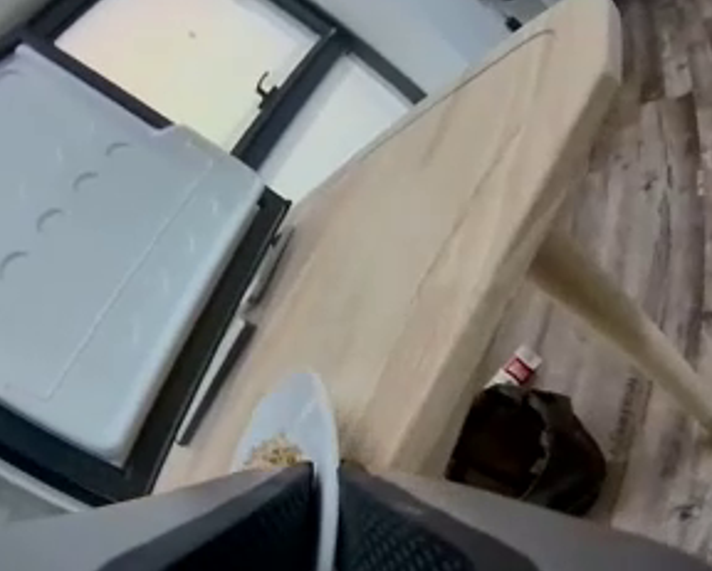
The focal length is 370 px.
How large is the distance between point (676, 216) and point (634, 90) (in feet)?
1.898

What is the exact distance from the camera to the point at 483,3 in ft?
4.559

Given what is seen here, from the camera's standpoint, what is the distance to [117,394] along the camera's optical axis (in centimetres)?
29.6

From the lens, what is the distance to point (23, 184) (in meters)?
0.295

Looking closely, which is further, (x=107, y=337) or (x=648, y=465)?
(x=648, y=465)

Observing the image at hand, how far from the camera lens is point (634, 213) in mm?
878

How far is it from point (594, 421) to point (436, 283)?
2.595ft

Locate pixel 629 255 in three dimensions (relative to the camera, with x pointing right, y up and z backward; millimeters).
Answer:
(695, 73, -840)

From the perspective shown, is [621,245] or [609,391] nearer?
[609,391]

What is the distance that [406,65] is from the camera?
4.433 ft

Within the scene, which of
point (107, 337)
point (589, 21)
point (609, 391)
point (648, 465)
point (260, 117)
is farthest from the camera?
point (260, 117)

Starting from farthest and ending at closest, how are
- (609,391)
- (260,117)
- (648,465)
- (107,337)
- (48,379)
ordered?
1. (260,117)
2. (609,391)
3. (648,465)
4. (107,337)
5. (48,379)

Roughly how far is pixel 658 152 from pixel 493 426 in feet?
2.977

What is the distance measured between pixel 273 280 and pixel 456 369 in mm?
355

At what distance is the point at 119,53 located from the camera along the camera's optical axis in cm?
94.5

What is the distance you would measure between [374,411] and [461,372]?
3.9 cm

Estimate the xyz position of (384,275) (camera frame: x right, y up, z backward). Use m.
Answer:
(0.016, 0.005, -0.206)

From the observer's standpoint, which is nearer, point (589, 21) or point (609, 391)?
point (589, 21)

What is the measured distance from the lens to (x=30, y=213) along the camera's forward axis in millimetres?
293

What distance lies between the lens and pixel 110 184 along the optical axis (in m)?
0.354

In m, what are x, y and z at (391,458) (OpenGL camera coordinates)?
(0.013, -0.061, -0.125)

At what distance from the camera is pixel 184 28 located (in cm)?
104.7

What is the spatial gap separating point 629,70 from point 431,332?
5.178 feet
